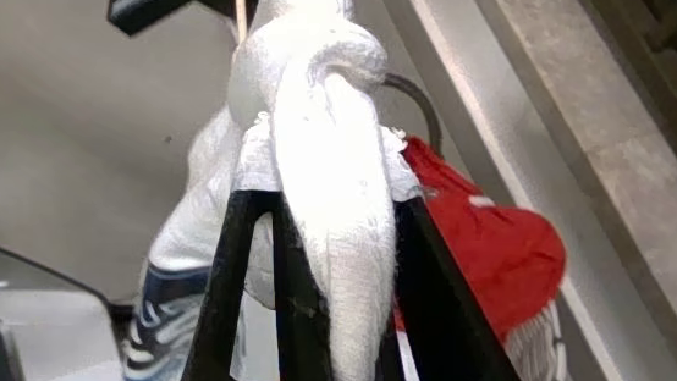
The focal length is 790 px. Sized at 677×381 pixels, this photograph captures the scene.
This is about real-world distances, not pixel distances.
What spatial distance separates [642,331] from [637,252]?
0.356 feet

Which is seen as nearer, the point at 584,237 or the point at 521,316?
the point at 521,316

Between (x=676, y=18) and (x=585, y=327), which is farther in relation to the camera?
(x=585, y=327)

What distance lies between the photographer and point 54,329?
29.04 inches

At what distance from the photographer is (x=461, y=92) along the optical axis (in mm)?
1125

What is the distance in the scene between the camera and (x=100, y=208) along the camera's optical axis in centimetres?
105.9

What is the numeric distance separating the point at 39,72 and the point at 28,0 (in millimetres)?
137

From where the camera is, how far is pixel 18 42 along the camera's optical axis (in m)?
1.150

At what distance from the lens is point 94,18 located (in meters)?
1.189

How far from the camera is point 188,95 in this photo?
3.777 feet

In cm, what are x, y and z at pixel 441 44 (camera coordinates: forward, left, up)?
(114.4, -14.1, 20.8)

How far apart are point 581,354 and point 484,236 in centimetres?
40.2

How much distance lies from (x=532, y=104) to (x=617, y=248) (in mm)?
195

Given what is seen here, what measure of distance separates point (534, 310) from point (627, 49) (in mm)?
349

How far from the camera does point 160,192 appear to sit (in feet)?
3.547

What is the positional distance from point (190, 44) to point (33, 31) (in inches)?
9.48

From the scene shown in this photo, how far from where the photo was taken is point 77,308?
751mm

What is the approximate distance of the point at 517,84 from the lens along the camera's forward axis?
0.971 m

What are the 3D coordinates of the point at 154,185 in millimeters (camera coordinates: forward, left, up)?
(1084, 260, 8)

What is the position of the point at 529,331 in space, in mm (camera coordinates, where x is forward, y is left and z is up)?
(732, -167, -125)
